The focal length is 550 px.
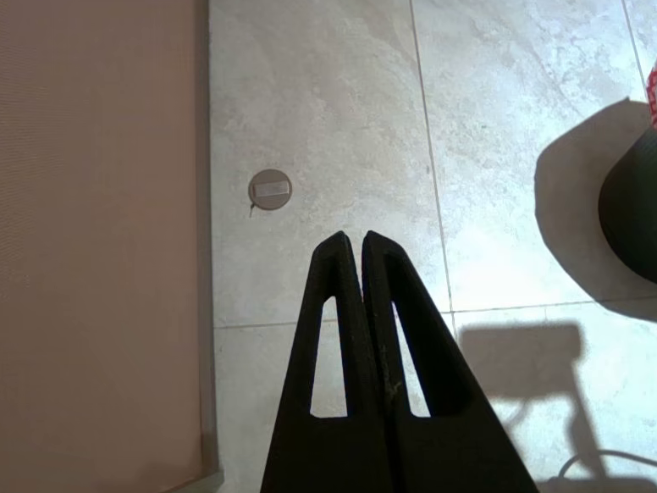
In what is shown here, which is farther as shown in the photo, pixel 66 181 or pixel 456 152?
pixel 456 152

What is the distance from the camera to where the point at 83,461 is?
34.7 centimetres

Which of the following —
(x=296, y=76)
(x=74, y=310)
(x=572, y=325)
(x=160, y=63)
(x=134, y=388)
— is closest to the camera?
(x=74, y=310)

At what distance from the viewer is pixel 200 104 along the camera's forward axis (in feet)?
2.38

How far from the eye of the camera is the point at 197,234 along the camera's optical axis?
64.4cm

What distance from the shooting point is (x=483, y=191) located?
0.74 meters

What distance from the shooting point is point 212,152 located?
753mm

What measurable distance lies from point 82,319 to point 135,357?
0.09 m

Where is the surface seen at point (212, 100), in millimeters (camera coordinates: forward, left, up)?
(777, 166, 205)

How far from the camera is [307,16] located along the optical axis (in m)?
0.81

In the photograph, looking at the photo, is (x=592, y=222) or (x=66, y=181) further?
(x=592, y=222)

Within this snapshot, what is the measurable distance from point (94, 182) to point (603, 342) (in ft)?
1.96

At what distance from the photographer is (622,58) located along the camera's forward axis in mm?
788

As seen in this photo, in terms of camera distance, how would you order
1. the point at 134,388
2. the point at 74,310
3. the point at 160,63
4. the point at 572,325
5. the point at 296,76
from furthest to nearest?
the point at 296,76, the point at 572,325, the point at 160,63, the point at 134,388, the point at 74,310

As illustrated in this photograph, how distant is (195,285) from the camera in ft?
2.06

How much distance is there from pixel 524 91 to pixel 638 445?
1.557ft

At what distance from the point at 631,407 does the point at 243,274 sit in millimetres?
496

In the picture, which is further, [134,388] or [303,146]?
[303,146]

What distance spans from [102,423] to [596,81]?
0.75 m

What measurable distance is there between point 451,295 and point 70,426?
0.48 m

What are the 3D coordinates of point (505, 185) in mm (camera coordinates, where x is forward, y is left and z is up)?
(737, -229, 79)

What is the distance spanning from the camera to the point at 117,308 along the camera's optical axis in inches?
16.58

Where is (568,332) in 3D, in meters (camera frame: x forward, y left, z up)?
(0.679, -0.291, -0.105)
